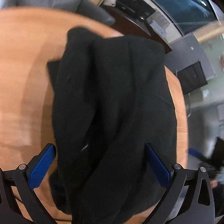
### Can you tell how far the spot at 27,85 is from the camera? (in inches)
4.6

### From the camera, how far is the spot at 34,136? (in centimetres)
11.2

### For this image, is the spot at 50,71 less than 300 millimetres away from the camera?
Yes

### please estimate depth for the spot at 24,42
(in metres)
0.114

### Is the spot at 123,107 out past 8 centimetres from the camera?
Yes

